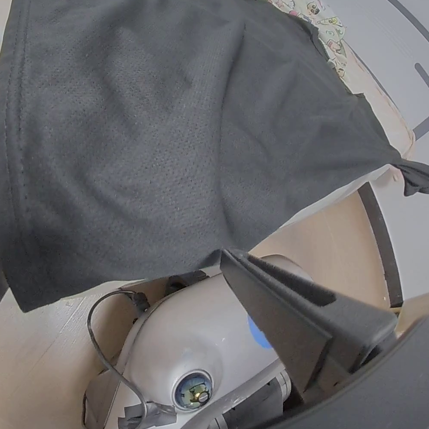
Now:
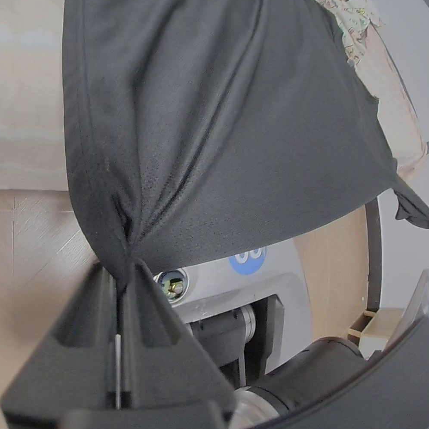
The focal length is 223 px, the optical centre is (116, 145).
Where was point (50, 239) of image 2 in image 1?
[36, 334]
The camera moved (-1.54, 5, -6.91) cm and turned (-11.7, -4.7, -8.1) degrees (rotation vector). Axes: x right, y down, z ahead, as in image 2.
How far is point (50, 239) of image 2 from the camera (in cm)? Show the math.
In image 1: (36, 334)
Lens distortion: too large to triangulate
Depth ≈ 49.8 cm
